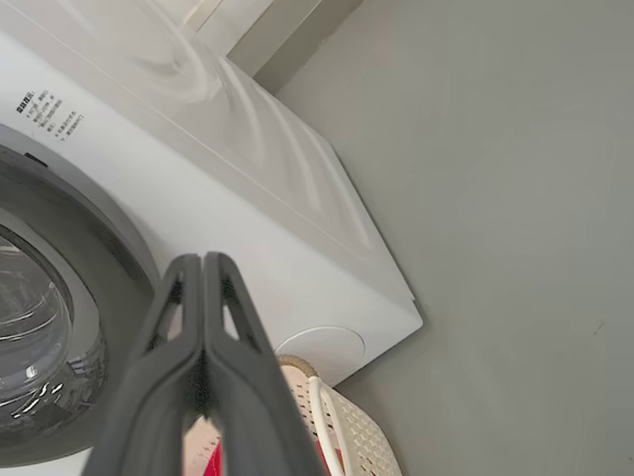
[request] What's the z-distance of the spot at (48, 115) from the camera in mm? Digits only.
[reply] 393
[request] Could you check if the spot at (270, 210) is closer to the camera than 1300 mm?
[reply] Yes.
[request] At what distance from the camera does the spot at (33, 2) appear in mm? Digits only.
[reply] 420
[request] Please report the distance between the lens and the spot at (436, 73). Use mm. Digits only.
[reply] 935
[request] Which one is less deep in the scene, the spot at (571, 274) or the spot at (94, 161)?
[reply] spot at (94, 161)
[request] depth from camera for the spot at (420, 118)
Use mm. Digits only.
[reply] 901
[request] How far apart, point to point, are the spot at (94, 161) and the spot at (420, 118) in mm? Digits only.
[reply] 598
